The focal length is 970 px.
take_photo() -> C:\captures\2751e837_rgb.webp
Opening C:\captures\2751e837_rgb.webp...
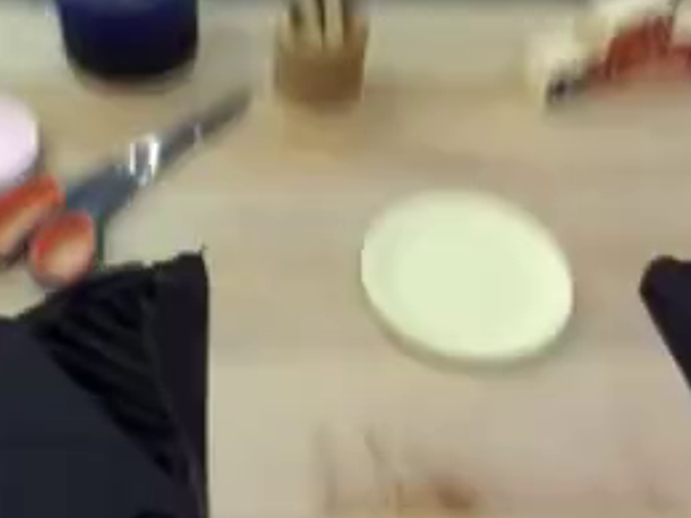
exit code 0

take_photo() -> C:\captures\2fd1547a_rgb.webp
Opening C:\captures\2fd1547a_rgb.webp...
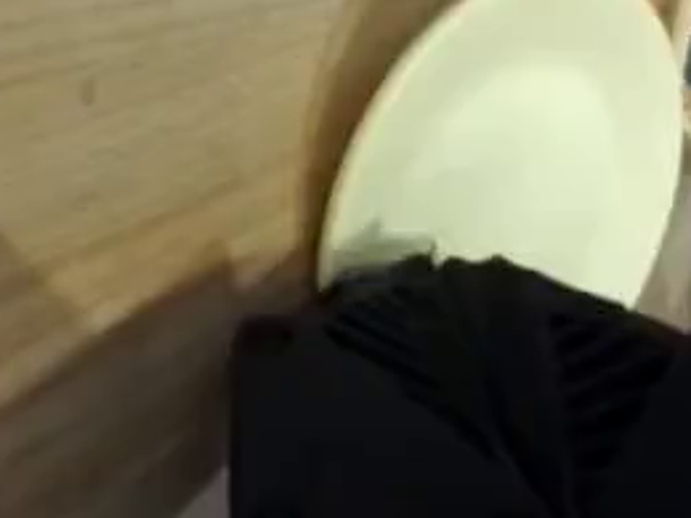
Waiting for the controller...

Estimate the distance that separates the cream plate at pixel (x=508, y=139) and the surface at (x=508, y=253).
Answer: 2.5 cm.
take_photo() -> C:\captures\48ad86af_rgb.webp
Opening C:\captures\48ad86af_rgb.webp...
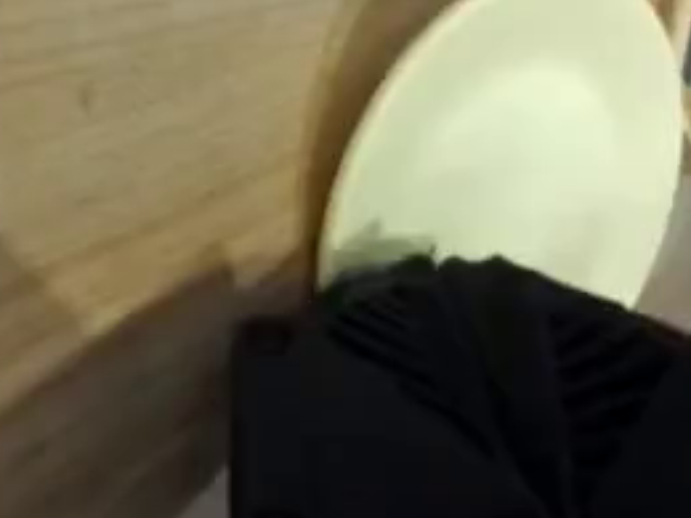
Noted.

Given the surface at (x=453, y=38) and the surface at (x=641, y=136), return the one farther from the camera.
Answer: The surface at (x=641, y=136).
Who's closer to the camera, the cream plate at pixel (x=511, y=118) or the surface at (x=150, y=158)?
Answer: The surface at (x=150, y=158).
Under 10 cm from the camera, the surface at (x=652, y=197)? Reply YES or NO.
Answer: NO.
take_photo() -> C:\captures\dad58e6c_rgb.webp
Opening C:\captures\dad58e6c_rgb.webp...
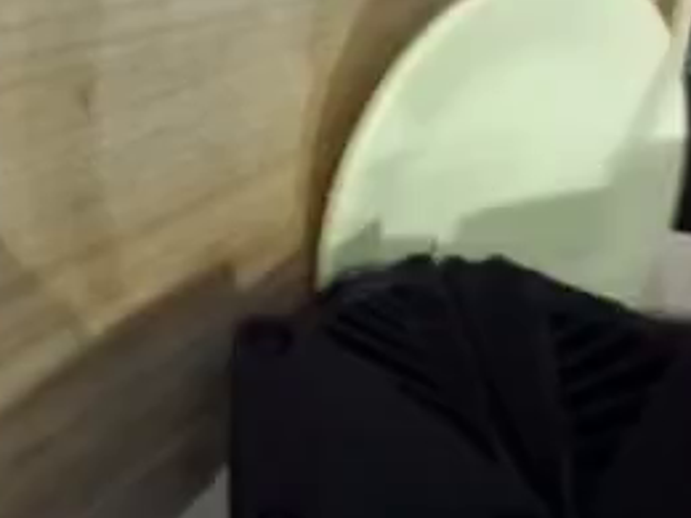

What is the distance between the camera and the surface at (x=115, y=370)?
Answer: 14.5 cm.
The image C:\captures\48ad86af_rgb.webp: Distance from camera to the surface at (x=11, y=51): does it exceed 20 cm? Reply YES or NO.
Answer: NO.
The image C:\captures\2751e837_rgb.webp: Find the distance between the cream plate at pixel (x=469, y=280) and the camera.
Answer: 55.8 cm.
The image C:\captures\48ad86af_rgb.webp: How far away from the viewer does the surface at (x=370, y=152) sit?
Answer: 19.6 cm.
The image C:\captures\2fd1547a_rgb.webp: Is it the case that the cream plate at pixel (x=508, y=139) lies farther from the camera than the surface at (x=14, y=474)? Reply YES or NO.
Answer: YES.
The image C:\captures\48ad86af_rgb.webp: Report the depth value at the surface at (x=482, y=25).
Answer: 19.6 cm.
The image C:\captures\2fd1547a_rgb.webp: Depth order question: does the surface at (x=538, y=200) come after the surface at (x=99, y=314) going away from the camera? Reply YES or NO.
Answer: YES.
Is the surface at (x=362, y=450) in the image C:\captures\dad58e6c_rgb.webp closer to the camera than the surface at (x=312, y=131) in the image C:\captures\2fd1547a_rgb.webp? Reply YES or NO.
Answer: YES.
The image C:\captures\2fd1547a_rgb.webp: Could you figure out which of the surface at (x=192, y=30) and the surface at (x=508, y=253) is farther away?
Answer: The surface at (x=508, y=253).
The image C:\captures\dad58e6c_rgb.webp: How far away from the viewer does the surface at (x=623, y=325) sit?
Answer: 17.9 cm.
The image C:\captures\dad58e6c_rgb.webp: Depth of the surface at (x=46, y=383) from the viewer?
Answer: 13.2 cm.
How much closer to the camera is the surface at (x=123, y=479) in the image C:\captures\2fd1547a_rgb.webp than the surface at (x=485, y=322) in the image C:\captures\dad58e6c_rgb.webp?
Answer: 2.5 cm.
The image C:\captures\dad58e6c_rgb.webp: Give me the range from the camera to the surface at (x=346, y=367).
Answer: 15.4 cm.
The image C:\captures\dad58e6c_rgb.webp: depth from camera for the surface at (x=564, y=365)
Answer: 17.2 cm.
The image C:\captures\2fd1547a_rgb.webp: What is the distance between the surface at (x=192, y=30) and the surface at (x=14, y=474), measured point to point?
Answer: 7.1 cm.
